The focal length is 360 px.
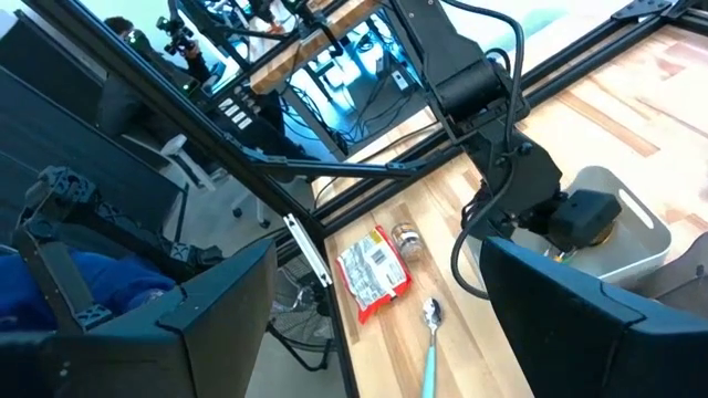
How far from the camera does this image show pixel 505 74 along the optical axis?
0.361 metres

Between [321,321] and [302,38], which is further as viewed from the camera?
[302,38]

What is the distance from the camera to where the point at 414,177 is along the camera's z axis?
27.51 inches

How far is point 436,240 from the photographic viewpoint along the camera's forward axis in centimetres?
60.2

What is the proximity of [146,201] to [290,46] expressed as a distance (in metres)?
2.144

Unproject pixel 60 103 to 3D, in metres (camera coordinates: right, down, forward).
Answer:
(-2.230, -0.705, 2.727)

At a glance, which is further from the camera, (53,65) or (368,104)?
(53,65)

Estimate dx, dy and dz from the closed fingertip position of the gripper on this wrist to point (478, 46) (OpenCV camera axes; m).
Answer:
(0.117, -0.167, 0.248)

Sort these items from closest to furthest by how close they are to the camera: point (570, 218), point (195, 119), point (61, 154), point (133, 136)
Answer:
point (570, 218) → point (195, 119) → point (133, 136) → point (61, 154)

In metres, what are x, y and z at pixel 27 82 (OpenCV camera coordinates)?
(-2.357, -0.821, 2.589)

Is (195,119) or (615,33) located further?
(615,33)

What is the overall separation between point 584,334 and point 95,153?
11.213 ft

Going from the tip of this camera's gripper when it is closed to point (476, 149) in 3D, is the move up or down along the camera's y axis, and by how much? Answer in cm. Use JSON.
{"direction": "up", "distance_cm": 6.6}

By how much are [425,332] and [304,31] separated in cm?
140.5

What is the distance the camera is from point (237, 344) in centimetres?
7.9

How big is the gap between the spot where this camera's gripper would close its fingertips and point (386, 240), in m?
0.515

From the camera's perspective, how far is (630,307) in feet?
0.207

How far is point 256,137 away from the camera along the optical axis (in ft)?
6.370

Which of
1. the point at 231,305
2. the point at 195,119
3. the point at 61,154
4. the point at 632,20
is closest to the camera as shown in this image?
the point at 231,305

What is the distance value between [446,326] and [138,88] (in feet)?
1.759

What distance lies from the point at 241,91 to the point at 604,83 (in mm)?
1538

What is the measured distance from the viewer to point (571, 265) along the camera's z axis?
464mm

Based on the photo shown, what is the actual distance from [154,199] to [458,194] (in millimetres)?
3082

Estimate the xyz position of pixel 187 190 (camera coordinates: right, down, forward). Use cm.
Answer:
(-149.6, -4.1, 328.6)

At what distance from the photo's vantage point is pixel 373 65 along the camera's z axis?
252.7 cm

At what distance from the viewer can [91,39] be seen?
432 mm

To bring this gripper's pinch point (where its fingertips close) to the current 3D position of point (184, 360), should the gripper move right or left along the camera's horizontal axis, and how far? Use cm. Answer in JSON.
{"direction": "left", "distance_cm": 3.8}
